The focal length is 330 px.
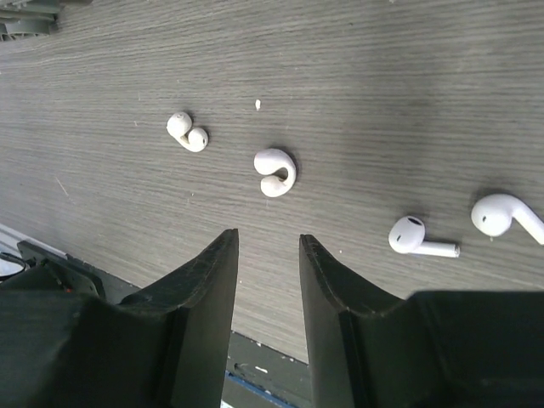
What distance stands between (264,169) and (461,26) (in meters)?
0.11

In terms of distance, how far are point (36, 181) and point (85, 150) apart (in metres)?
0.14

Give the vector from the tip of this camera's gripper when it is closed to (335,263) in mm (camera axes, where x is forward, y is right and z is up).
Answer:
(-44, 22, -1)

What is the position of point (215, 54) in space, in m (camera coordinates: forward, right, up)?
(0.187, -0.033, 0.084)

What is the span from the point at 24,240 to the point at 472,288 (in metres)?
0.56

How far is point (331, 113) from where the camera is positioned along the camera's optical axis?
0.539ft

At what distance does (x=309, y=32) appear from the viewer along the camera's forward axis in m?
0.15

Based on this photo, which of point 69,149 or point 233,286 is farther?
point 69,149

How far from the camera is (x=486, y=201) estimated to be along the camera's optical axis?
135 millimetres

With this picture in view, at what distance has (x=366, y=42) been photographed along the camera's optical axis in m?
0.14

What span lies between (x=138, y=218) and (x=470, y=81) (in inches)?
10.48

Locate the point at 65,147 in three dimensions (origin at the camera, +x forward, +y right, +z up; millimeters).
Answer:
(318, -201, 54)

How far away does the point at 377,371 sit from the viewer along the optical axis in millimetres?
50

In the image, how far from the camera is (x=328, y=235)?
194 millimetres

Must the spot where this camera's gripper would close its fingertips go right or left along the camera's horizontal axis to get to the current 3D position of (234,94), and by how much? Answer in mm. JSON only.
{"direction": "left", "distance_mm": 20}

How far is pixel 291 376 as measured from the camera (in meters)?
0.26

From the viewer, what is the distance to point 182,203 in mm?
255

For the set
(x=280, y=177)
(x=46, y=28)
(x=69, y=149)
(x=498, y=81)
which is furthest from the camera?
(x=69, y=149)

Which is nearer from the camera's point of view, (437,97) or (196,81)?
(437,97)

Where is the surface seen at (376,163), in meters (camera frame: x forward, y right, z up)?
(0.162, 0.050, 0.019)

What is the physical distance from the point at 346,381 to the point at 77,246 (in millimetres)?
412

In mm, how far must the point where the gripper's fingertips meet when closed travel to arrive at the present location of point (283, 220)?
59

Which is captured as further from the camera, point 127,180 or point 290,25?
point 127,180

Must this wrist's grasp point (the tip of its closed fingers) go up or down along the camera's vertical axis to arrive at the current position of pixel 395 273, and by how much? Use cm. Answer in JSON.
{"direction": "down", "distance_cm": 2.0}

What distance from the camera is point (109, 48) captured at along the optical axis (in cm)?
23.2

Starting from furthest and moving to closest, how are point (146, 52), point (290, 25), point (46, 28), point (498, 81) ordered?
point (46, 28)
point (146, 52)
point (290, 25)
point (498, 81)

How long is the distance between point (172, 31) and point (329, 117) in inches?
4.38
